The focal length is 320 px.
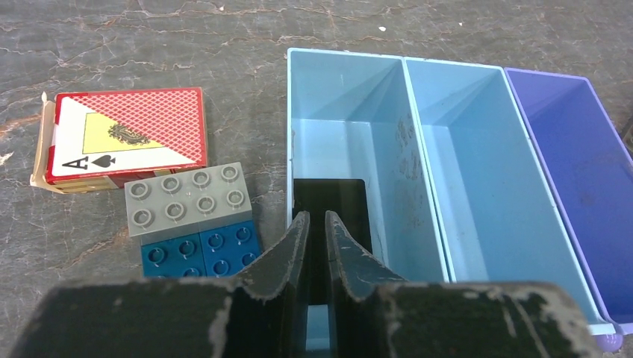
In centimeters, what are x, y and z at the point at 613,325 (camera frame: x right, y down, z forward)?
(13.5, 6.8, 14.9)

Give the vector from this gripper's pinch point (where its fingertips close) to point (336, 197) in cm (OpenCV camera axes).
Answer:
(1.2, -0.6, 7.9)

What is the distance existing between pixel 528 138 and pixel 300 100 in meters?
0.151

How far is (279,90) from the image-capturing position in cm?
26.9

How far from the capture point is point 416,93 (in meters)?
0.238

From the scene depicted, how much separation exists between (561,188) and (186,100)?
0.289 meters

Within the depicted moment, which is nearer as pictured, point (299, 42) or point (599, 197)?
point (599, 197)

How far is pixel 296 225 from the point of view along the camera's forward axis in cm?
12.3

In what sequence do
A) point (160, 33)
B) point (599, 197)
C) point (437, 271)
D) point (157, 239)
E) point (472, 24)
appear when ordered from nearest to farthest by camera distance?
point (437, 271) < point (157, 239) < point (599, 197) < point (160, 33) < point (472, 24)

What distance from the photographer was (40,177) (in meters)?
0.186

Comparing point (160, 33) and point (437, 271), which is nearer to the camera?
point (437, 271)

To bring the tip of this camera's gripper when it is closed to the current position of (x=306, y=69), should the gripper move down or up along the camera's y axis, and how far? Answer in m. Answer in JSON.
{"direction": "up", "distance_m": 0.090}

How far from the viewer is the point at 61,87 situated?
23.4 cm

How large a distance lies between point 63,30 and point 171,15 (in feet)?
0.271

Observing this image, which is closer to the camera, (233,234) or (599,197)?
(233,234)

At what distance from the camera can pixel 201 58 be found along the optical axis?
10.59 inches

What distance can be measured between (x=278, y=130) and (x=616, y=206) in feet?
0.785

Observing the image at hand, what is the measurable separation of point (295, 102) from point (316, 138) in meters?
0.032

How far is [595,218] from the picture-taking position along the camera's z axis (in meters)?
0.225

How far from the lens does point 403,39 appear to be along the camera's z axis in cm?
32.5

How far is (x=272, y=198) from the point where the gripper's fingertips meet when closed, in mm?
85

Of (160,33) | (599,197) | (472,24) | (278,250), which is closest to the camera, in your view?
(278,250)

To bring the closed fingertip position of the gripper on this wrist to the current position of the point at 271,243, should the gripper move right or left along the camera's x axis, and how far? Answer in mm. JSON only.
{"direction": "left", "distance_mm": 31}

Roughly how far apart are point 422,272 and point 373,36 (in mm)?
243

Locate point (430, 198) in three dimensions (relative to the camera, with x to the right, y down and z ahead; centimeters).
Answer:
(5.5, 0.9, 16.3)

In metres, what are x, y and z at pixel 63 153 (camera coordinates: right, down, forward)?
(-0.156, -0.016, 0.193)

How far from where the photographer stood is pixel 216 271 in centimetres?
18.0
